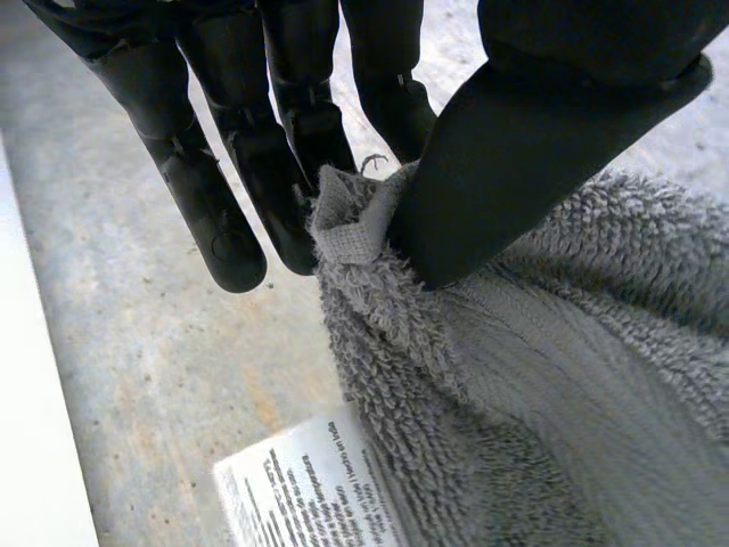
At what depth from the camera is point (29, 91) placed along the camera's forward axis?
870mm

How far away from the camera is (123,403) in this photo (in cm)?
56.4

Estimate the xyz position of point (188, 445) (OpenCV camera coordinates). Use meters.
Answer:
(-0.212, 0.201, 0.532)

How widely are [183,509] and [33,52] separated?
3.204 ft

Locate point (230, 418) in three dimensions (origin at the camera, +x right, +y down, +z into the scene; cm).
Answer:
(-16.4, 17.2, 54.1)

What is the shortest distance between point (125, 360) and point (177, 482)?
0.179m

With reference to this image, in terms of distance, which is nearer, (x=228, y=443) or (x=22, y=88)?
(x=228, y=443)

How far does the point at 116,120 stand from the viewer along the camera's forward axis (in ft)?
2.645

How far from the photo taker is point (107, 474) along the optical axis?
0.526m

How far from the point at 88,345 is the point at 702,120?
93.8cm

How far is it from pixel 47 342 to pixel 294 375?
0.352 m

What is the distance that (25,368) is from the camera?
0.559 meters

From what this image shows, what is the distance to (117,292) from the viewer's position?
64.1cm

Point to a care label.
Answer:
(299, 491)

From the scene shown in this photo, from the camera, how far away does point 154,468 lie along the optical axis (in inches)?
20.62

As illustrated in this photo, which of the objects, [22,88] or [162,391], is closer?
[162,391]

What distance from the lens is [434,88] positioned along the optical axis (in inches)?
30.36

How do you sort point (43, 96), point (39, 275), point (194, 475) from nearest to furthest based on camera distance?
point (194, 475) < point (39, 275) < point (43, 96)
